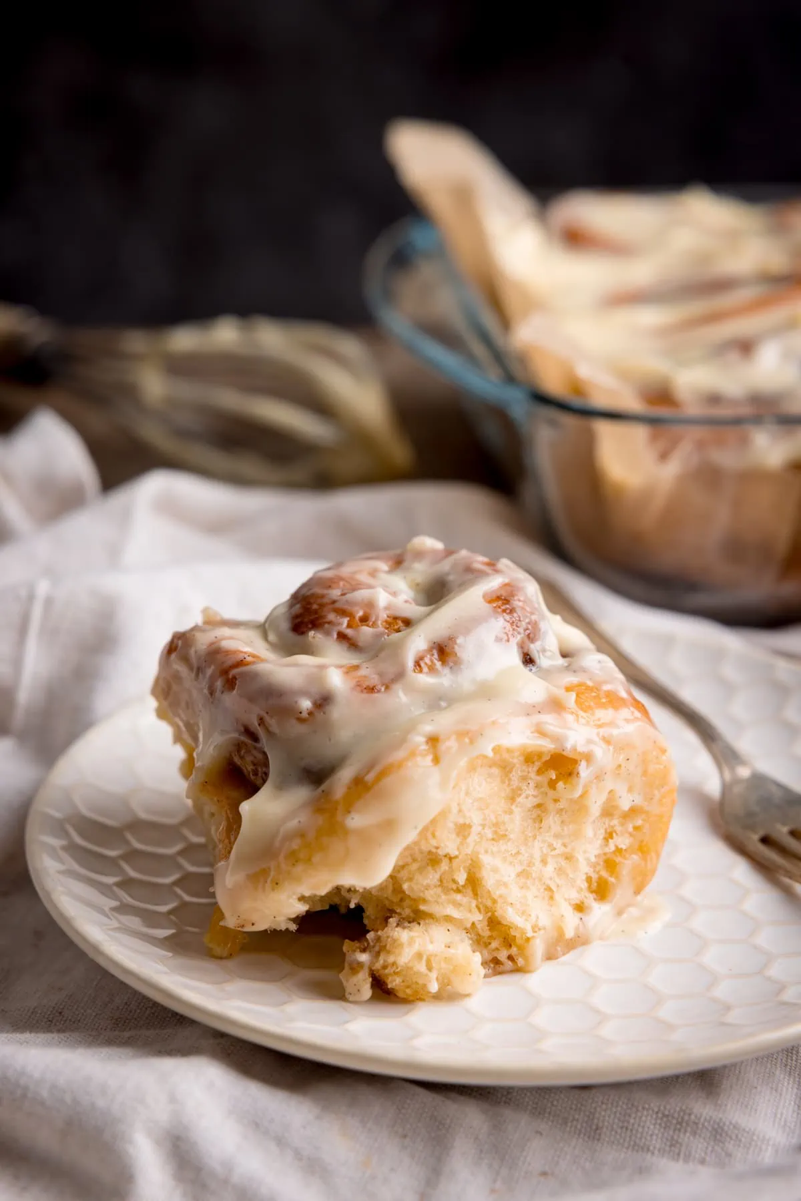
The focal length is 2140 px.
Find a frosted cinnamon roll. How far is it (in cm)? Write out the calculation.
Location: (417, 768)
Opposite edges: (157, 677), (658, 854)
Span in pixels = √((658 - 157)² + (854 - 677)²) = 531 px
Actual span ≈ 9.3 cm
Distance from the camera = focal length · actual span / span in pixels = 2140 · 9.3 / 531 = 37.5 cm
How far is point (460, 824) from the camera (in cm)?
37.0
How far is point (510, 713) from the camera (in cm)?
36.9
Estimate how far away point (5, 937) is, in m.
0.41
